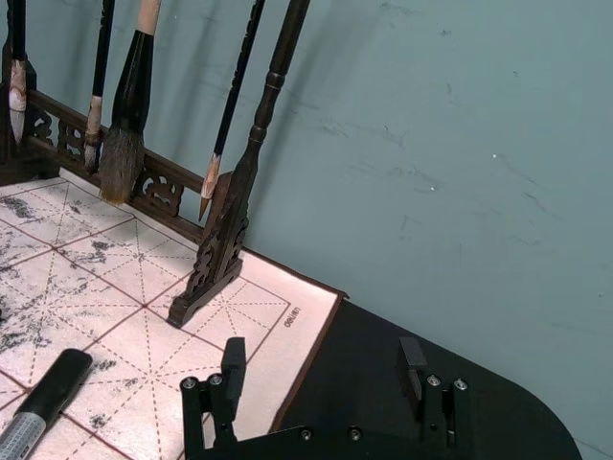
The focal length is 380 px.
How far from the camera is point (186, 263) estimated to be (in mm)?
384

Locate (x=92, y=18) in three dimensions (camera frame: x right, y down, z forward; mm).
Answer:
(-235, -235, 415)

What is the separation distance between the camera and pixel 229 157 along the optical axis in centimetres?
42.7

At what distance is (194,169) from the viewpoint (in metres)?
0.445

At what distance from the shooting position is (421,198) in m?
0.384

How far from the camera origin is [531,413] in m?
0.364

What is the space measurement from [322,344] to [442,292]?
15.2 centimetres

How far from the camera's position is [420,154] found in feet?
1.217

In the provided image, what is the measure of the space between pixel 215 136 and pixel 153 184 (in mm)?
115

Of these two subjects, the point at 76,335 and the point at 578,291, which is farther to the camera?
the point at 578,291

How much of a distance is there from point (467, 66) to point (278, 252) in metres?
0.271

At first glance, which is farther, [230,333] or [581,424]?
[581,424]

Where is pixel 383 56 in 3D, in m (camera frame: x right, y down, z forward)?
(0.074, -0.162, 0.349)

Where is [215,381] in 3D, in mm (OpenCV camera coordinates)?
(-32, 55, 135)

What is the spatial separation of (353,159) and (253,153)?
0.136 meters

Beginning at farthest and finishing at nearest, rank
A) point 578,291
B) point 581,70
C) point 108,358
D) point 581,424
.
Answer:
point 581,424 > point 578,291 > point 581,70 > point 108,358

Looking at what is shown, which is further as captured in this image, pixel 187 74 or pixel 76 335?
pixel 187 74

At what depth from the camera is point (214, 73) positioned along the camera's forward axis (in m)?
0.399

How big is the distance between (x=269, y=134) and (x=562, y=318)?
361mm

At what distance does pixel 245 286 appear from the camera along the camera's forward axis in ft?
1.265

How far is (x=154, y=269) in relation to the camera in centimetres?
35.9

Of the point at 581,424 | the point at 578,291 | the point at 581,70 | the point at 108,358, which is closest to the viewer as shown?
the point at 108,358

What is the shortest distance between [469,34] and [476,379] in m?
0.330
